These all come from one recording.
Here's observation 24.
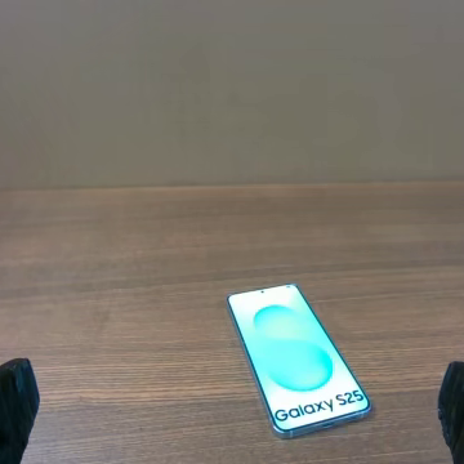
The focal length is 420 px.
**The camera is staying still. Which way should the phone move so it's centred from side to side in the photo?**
left

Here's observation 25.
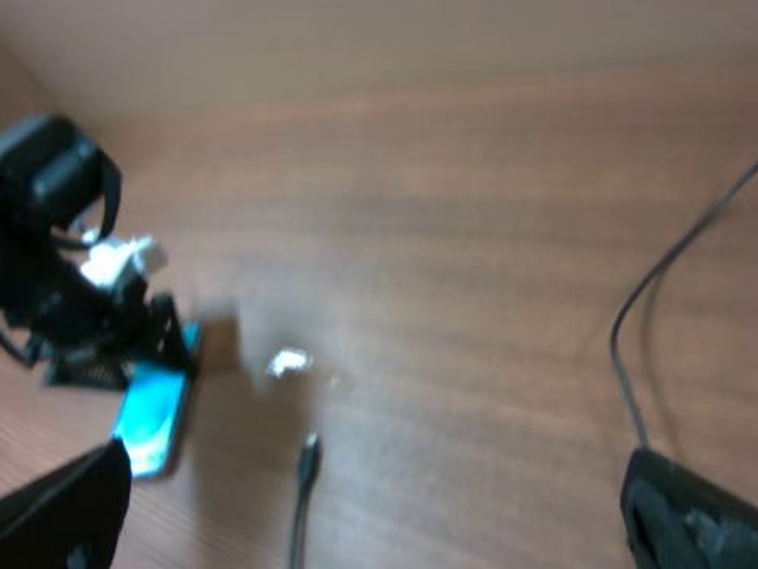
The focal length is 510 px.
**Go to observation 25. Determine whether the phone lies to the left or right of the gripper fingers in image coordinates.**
left

